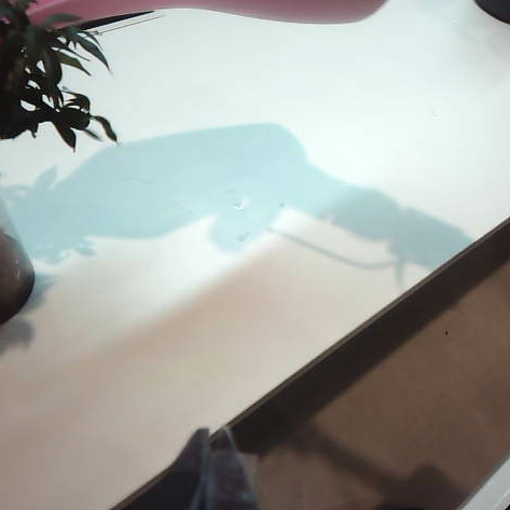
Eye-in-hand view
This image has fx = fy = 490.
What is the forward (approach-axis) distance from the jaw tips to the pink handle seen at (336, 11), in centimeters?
The pink handle seen at (336, 11): 38.3 centimeters.

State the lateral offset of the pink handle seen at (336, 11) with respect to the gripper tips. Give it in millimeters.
67 millimeters right, roughly.

